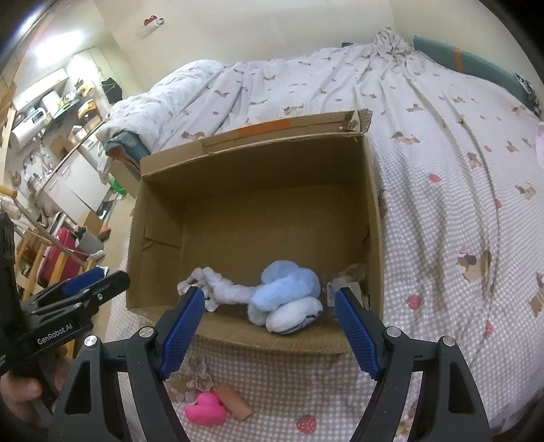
camera depth of the spot at x=202, y=250 (centimeters): 30.6
Distance (the spot at x=233, y=233, the spot at x=142, y=156) (centimeters): 46.6
larger camera distance the spot at x=416, y=282 or the spot at x=369, y=180: spot at x=416, y=282
the spot at x=369, y=328 depth value (centimeters): 7.5
relative depth the spot at x=142, y=156 wrt the spot at x=233, y=233 (centimeters): 22.0
depth reading for the spot at x=225, y=203 (centimeters): 31.1
